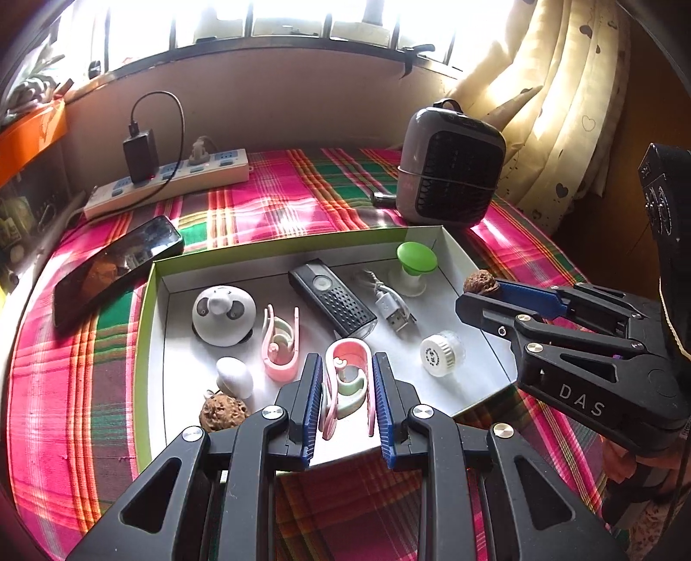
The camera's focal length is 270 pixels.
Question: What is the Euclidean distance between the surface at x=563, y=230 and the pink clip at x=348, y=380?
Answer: 102.1 centimetres

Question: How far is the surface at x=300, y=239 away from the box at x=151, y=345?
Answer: Close to 12.6 centimetres.

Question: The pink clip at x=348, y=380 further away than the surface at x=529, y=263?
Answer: no

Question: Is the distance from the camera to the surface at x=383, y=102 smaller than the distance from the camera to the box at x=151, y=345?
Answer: no

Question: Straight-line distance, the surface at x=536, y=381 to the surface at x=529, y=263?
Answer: I get 26.8 centimetres.

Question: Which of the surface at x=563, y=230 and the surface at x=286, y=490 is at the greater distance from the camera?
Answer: The surface at x=563, y=230, I'd say.

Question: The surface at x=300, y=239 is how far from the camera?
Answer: Roughly 18.6 centimetres.

